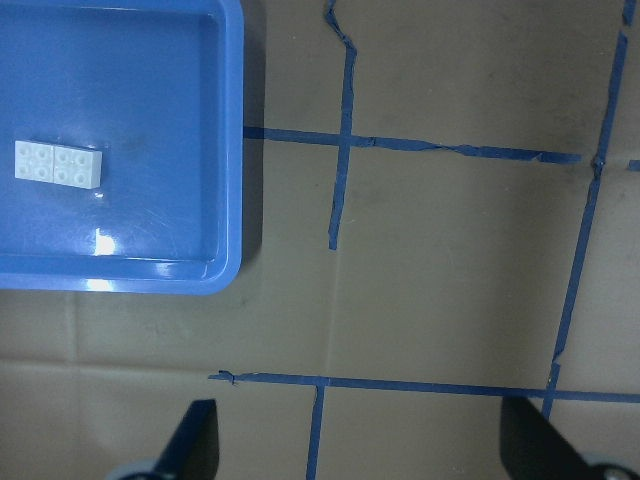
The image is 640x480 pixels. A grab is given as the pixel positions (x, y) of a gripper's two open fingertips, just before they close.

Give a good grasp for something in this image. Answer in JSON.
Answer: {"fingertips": [[61, 193], [63, 132]]}

